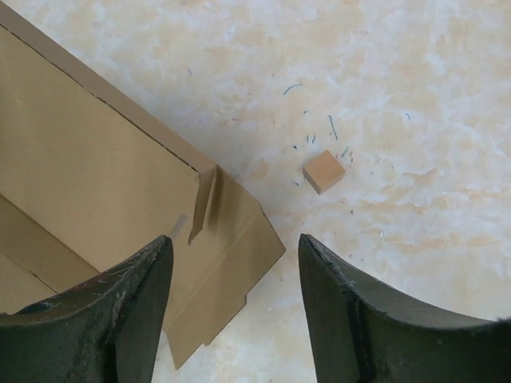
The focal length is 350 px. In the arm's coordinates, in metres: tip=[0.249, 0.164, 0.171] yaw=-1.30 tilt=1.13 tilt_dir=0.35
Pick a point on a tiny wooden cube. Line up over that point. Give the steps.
Tiny wooden cube: at (322, 169)
Spot straight below the gripper: (247, 250)
Offset right in the image: about 0.049 m
Offset up in the image: about 0.072 m
Image right, in the arm's axes = (cos(yaw), sin(yaw)) = (cos(-1.30), sin(-1.30)) = (0.267, -0.964)
Image up, in the arm's axes = (-sin(yaw), cos(yaw)) = (0.964, 0.267)
Move = offset right * image right + offset up * image up = 0.049 * (0.267, -0.964) + 0.072 * (0.964, 0.267) = (0.082, -0.028) m
Goal = tip + move = (0.249, 0.164) + (0.082, -0.028) = (0.331, 0.136) m
Length of the move = sqrt(0.082^2 + (-0.028)^2) = 0.087 m
Already lined up (within 0.02 m)? 0.087 >= 0.02, so no
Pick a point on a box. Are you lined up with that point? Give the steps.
Box: at (53, 177)
Spot straight below the gripper: (247, 250)
Offset right in the image: about -0.137 m
Offset up in the image: about 0.050 m
Image right, in the arm's axes = (cos(yaw), sin(yaw)) = (cos(-1.30), sin(-1.30)) = (0.267, -0.964)
Image up, in the arm's axes = (-sin(yaw), cos(yaw)) = (0.964, 0.267)
Move = offset right * image right + offset up * image up = -0.137 * (0.267, -0.964) + 0.050 * (0.964, 0.267) = (0.012, 0.145) m
Goal = tip + move = (0.249, 0.164) + (0.012, 0.145) = (0.261, 0.309) m
Length of the move = sqrt(0.012^2 + 0.145^2) = 0.145 m
Lined up (within 0.02 m)? 0.145 >= 0.02, so no
